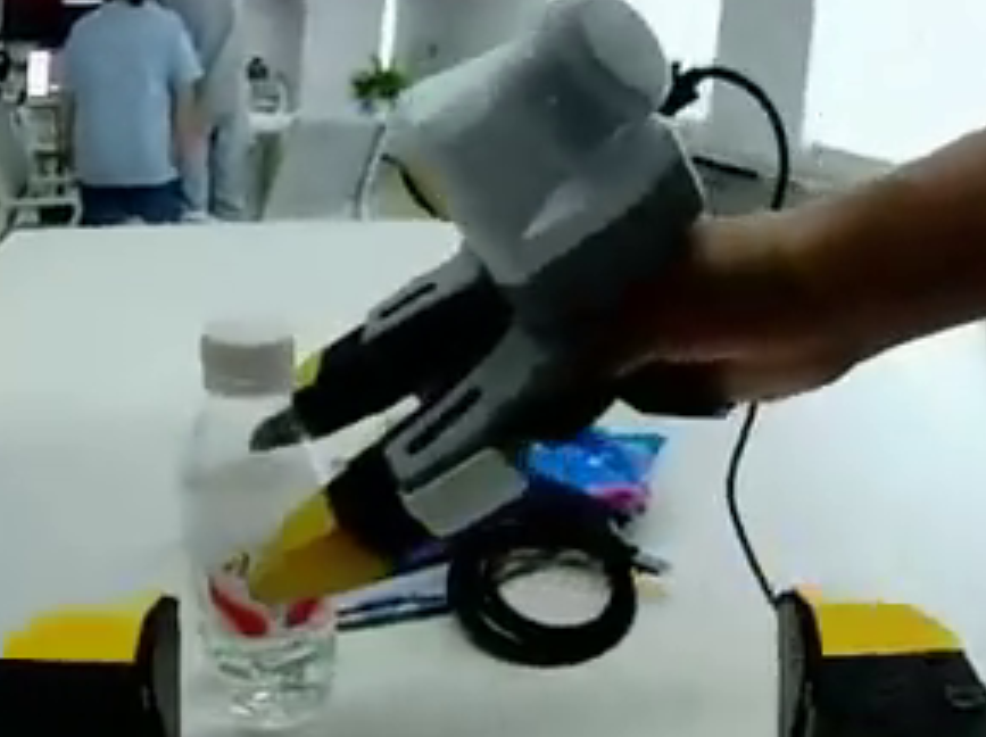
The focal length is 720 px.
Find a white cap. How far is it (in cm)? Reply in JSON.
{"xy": [243, 353], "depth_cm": 22.5}
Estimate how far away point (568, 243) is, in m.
0.183
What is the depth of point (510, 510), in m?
0.413
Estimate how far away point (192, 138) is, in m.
2.511
